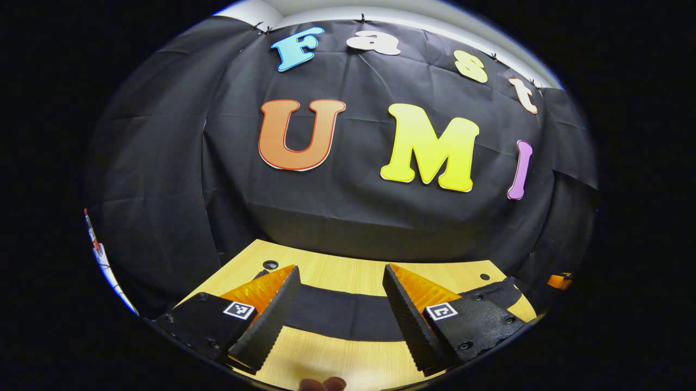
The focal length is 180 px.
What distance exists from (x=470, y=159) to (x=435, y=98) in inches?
11.04

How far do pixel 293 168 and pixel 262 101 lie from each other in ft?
1.205

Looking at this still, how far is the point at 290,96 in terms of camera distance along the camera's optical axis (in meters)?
0.531

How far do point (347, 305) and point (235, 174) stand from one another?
2.125 feet

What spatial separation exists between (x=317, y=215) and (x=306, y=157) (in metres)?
0.232

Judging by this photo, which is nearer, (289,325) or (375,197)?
(289,325)

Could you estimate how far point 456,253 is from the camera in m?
0.581

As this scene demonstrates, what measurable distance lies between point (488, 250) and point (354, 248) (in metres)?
0.634

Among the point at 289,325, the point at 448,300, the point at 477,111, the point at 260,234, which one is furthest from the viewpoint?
the point at 260,234

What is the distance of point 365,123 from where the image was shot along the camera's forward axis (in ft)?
1.738

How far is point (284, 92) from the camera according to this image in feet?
1.732

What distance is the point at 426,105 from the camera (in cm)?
47.2

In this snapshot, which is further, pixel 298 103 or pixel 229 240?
pixel 229 240

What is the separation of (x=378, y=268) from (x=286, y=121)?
0.696 m

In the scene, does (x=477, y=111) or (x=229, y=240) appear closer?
(x=477, y=111)

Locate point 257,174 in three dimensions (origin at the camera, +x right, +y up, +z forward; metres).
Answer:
(-0.338, 0.105, 0.591)

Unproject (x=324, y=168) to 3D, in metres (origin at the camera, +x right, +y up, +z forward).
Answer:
(-0.074, 0.116, 0.569)

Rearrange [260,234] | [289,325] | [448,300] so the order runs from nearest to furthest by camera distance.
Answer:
[448,300] < [289,325] < [260,234]

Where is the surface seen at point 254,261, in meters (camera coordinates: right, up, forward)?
(-0.325, -0.250, 0.515)

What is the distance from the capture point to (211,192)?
588 millimetres

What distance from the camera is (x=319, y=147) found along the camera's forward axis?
55.9 centimetres

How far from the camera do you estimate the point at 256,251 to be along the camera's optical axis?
58.4 cm

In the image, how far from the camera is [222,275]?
15.50 inches
